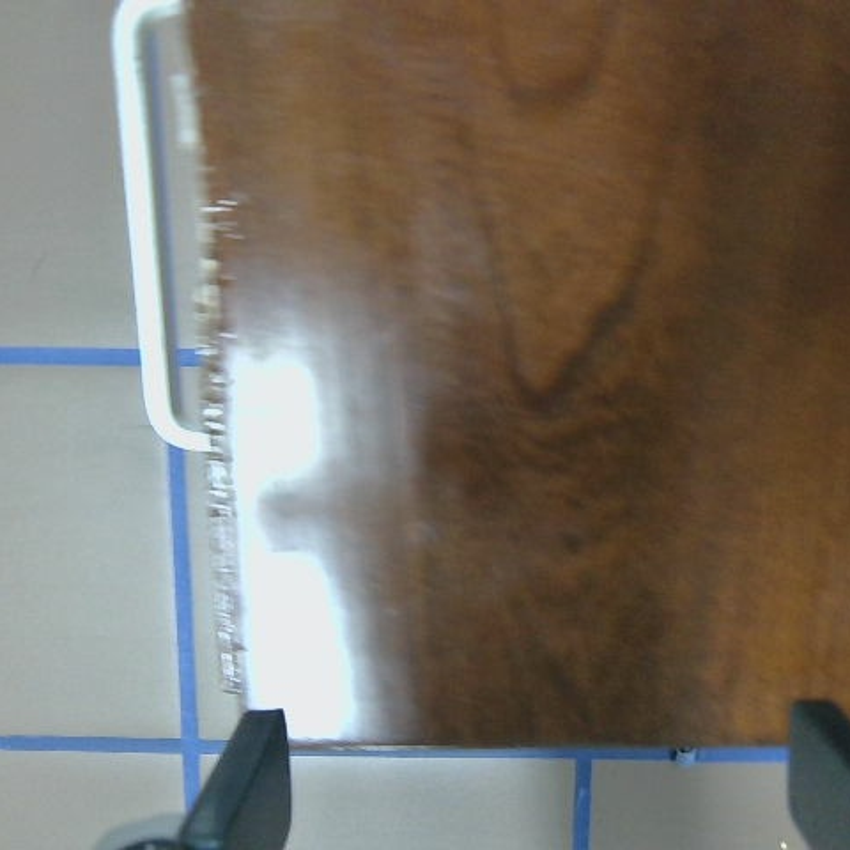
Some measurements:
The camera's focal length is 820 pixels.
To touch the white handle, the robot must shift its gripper 0.132 metres left, 0.062 metres up and 0.156 metres forward.
